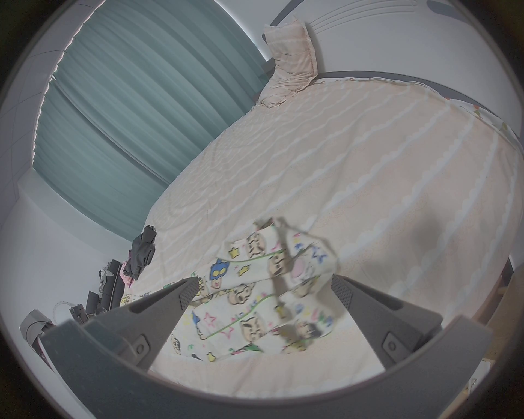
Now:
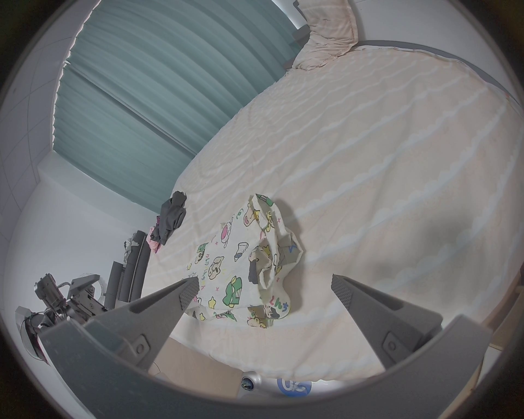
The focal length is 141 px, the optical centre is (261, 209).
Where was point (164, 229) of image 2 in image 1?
[135, 265]
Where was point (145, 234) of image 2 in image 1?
[120, 264]
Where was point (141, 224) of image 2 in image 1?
[115, 253]
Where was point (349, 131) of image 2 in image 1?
[283, 187]
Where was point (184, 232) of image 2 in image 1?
[153, 270]
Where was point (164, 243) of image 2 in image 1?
[136, 278]
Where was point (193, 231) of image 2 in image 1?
[159, 271]
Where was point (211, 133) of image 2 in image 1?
[183, 164]
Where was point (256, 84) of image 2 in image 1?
[226, 117]
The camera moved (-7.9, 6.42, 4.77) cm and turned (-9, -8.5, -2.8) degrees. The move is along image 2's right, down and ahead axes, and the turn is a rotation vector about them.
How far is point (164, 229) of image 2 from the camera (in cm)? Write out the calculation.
Match in image 1: (135, 265)
Lens distortion: too large to triangulate
Estimated depth ≈ 63.7 cm
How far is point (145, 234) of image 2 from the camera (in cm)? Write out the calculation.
Match in image 1: (120, 264)
Lens distortion: too large to triangulate
Estimated depth ≈ 198.0 cm
